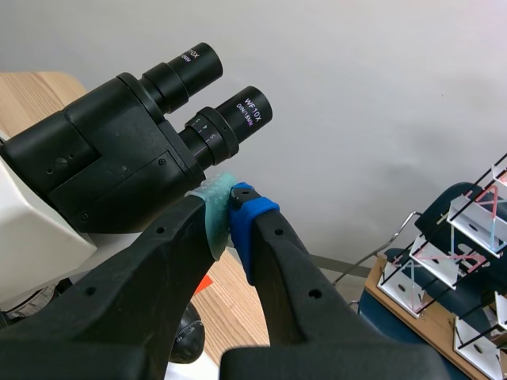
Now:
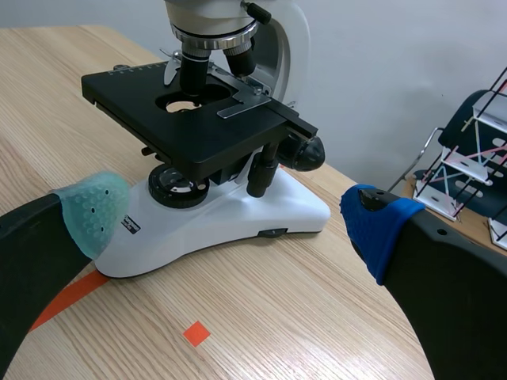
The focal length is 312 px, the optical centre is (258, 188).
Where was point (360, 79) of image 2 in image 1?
[342, 148]
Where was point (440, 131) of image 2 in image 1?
[418, 215]
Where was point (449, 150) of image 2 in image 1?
[424, 240]
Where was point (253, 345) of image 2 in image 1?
out of view
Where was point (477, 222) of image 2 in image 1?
[442, 320]
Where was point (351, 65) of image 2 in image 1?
[334, 134]
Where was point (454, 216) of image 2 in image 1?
[417, 312]
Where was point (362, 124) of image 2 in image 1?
[341, 191]
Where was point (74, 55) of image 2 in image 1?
[12, 113]
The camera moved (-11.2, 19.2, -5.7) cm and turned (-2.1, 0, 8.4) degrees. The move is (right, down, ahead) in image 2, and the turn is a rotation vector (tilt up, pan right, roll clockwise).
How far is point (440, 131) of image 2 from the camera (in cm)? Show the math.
Same point in image 1: (418, 215)
Lens distortion: small
Without the rotation = (418, 215) rotated by (2.1, 0, -8.4) degrees = (419, 180)
Parallax in y = 180 - 131 = 49 px
Pixels from centre = 180 - 188 = -8 px
Depth = (focal length · move down - pixels from centre · move ahead) / parallax = (312 · 19.2 - (-8) · (-5.7)) / 49 = (5990.4 - 45.6) / 49 = 5944.8 / 49 = 121.3 cm
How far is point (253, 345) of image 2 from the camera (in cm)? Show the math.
Same point in image 1: out of view, so can't triangulate
Depth by eye ≈ 31.2 cm
